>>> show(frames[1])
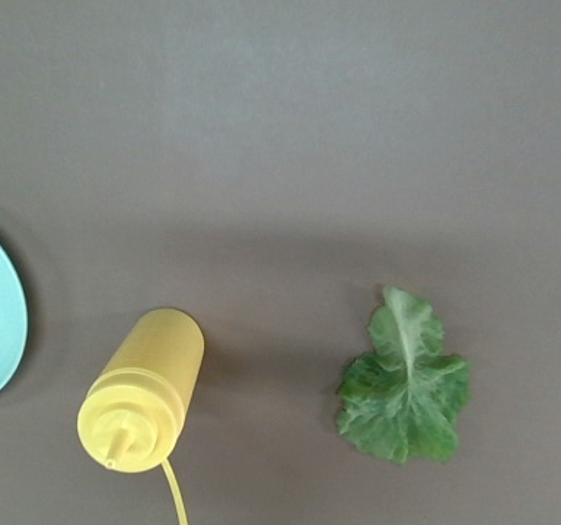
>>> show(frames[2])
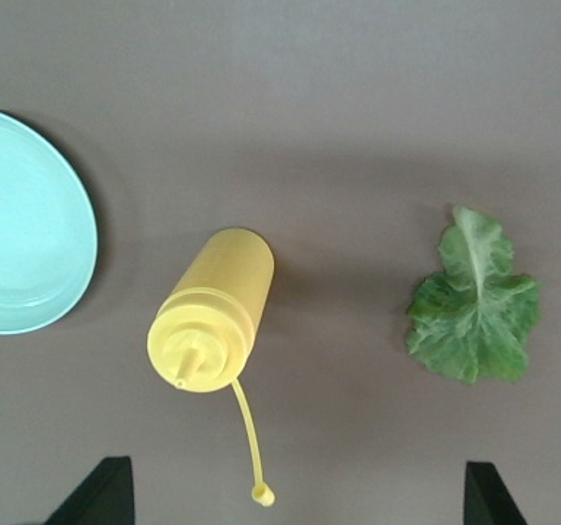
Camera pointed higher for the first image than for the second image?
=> Yes
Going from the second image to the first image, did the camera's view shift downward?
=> No
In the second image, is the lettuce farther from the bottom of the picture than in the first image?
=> Yes
